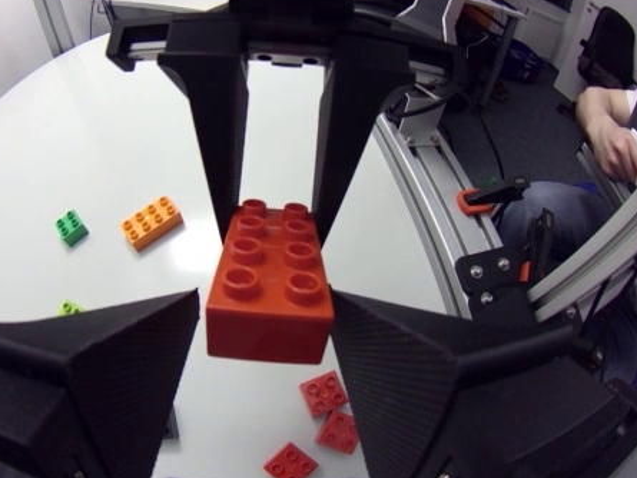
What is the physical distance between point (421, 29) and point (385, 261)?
0.271 metres

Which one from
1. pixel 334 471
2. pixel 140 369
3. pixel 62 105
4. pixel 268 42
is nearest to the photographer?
pixel 140 369

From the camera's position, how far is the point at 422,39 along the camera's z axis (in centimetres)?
11.8

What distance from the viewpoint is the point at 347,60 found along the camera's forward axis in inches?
4.10

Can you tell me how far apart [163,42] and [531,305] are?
0.302 m

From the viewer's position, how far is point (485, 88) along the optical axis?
1570 millimetres

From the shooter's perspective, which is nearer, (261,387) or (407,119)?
(261,387)

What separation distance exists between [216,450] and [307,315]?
219mm

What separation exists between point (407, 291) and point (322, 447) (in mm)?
171

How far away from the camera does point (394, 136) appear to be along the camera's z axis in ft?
1.262

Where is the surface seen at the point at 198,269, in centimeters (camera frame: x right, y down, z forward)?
(-11.9, 3.2, 31.0)

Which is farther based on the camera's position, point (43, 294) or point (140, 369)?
point (43, 294)

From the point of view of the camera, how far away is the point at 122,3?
0.769m

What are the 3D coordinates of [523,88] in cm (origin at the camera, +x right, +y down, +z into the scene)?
(171.9, -112.8, 203.7)

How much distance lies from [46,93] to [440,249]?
76.5 cm

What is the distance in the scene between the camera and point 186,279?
0.302 metres

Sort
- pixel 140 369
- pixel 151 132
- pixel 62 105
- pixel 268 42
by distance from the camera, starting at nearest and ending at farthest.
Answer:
pixel 140 369, pixel 268 42, pixel 151 132, pixel 62 105

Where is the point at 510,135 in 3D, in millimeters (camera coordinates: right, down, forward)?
(1180, -574, 1638)

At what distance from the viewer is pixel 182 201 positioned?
349 mm

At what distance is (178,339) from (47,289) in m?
0.304

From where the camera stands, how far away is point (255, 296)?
0.099m

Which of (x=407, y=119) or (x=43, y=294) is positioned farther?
(x=407, y=119)

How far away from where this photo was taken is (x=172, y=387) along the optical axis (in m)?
0.093
